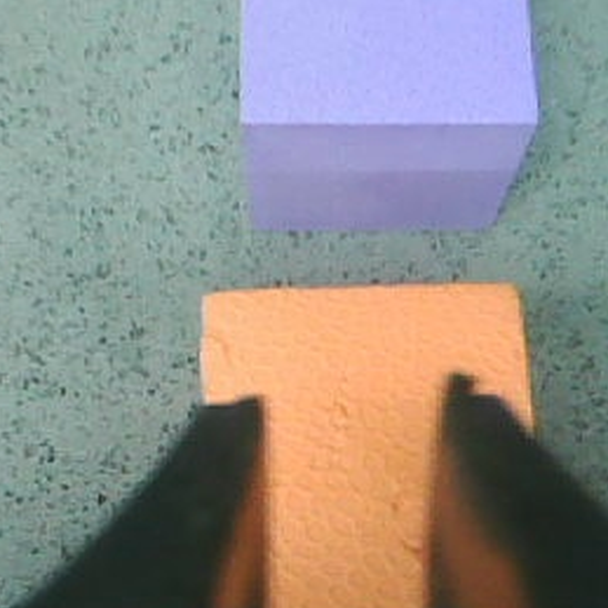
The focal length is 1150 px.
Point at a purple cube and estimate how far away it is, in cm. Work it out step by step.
Pixel: (390, 106)
Endpoints: (242, 51), (531, 51)
Apparent size = 531 − 242 = 289 px
True size ≈ 6.0 cm
Depth = focal length × true size / apparent size = 1150 × 6.0 / 289 = 23.9 cm
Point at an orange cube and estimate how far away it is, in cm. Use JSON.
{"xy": [350, 365], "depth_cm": 21.6}
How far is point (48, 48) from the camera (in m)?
0.302
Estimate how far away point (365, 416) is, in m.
0.212
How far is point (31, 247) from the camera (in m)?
0.281
